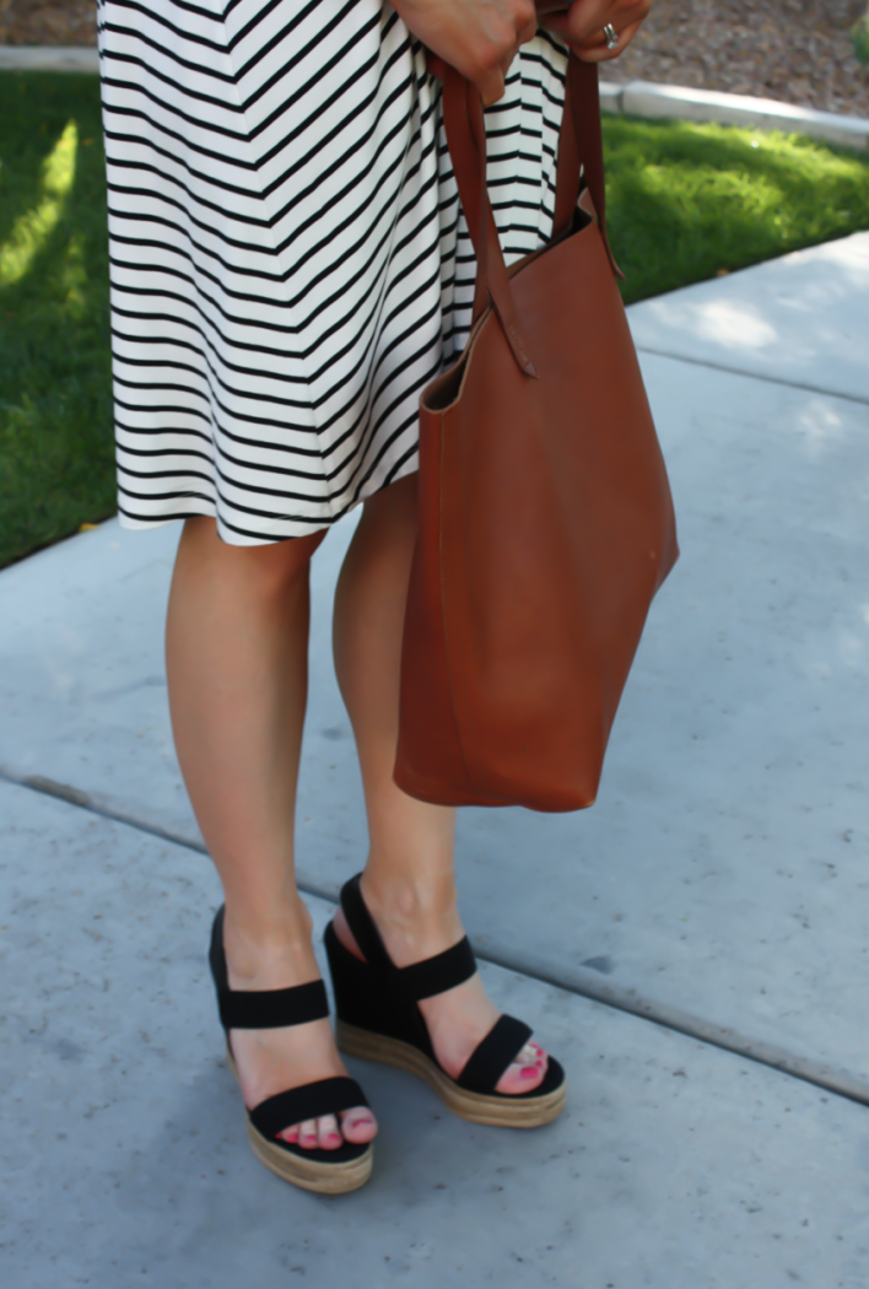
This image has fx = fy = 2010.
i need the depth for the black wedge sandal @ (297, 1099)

1.74 metres

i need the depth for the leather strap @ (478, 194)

1.54 metres

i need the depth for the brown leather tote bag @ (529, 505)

1.53 metres

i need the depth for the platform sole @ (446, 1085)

1.81 metres

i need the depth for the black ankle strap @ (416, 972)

1.83 metres

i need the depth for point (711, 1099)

1.81 metres

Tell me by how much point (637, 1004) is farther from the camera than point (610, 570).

0.31 metres

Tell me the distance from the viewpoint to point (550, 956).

1.97 metres

